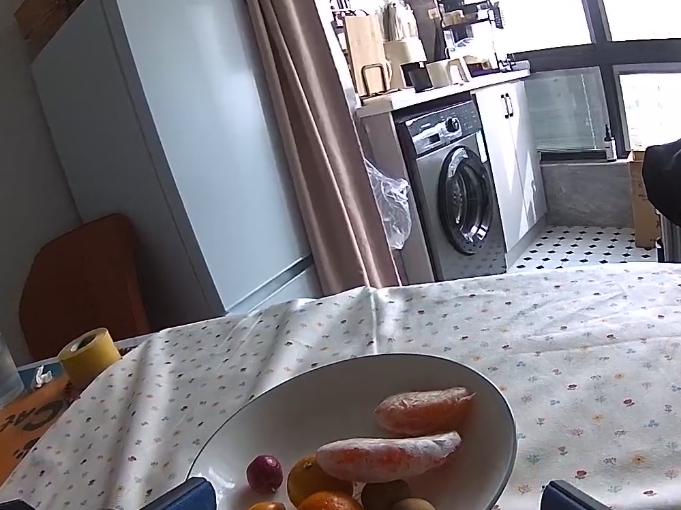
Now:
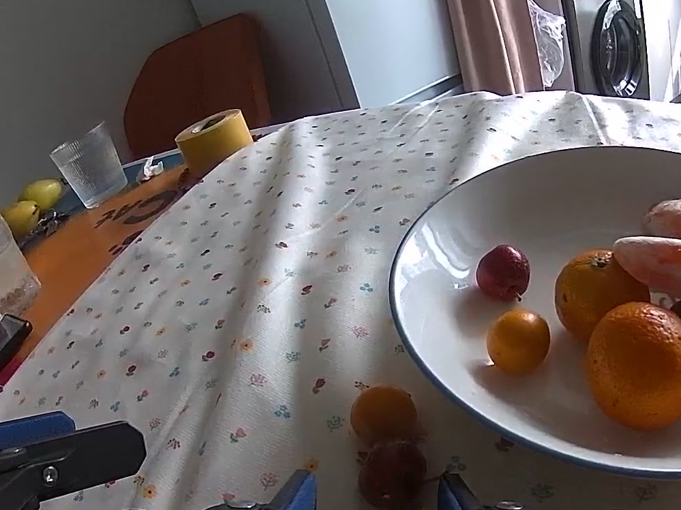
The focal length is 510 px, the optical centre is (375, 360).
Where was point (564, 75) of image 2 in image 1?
[413, 235]
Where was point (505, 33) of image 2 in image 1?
[349, 209]
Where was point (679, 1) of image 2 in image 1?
[526, 133]
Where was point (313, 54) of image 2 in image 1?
[177, 252]
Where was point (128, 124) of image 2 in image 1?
[23, 318]
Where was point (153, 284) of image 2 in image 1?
[48, 487]
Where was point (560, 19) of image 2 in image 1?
[403, 182]
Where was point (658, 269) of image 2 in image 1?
[338, 467]
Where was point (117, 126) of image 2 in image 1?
[13, 324]
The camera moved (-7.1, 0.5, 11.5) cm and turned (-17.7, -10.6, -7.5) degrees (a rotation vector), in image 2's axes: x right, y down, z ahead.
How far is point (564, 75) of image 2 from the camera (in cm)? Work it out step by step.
Match in image 1: (413, 235)
Lens distortion: too large to triangulate
Depth by eye ≈ 128.2 cm
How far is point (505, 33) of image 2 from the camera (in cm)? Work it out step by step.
Match in image 1: (349, 209)
Lens distortion: too large to triangulate
Depth by eye ≈ 99.2 cm
